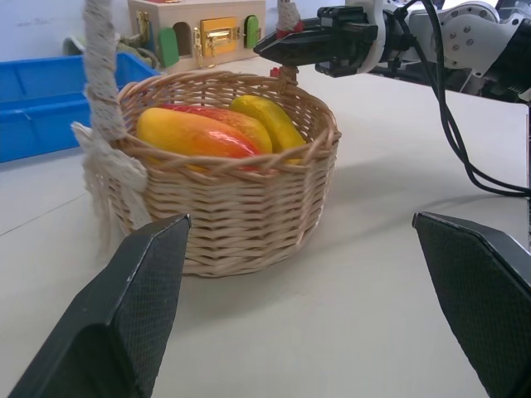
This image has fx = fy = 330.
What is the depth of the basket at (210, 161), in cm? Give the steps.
Real size ≈ 16.8 cm
Endpoints: (93, 117), (322, 203)
Size in the image = √((322 − 93)² + (203 − 117)²) = 245 px
Depth = focal length × real size ÷ size in the image = 330 × 16.8 ÷ 245 = 22.6 cm
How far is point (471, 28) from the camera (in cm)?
29.1
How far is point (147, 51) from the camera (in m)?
0.636
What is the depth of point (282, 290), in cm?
24.1
